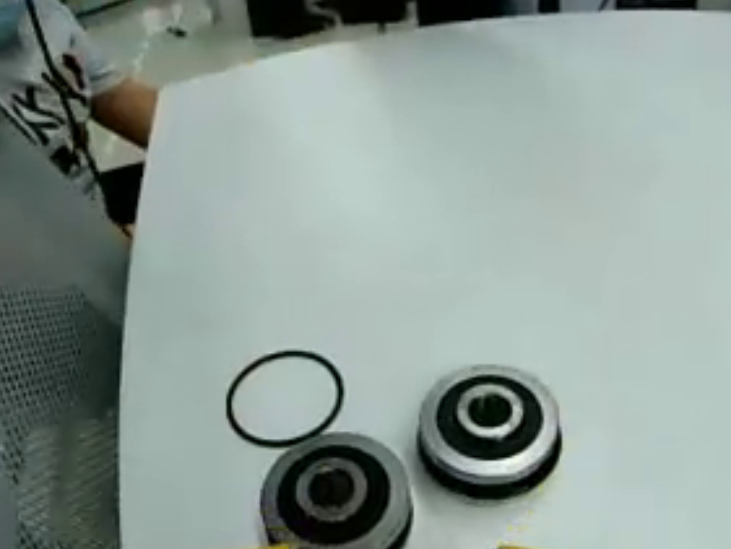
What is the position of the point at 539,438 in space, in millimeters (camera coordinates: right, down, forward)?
(49, 47, 147)

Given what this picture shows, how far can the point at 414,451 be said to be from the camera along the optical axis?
0.170 m

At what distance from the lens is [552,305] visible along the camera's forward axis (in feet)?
0.699

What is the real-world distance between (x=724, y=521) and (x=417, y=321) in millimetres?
136

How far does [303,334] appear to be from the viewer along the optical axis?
218 millimetres

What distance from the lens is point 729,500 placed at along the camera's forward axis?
5.31 inches

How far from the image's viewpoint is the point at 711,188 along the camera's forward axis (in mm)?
269

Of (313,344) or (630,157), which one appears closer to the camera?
(313,344)

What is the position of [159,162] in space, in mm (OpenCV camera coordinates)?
(-147, -79, 369)

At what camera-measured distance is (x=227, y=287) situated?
24.7 cm

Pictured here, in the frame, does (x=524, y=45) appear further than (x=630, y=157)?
Yes

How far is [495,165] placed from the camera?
12.11 inches

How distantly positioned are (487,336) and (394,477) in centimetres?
7.8

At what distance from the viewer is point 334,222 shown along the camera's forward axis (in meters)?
0.278

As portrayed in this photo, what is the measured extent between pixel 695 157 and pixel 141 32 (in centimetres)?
469.1

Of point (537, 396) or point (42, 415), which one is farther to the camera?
point (42, 415)

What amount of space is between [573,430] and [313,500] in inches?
3.44

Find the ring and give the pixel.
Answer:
(232, 404)
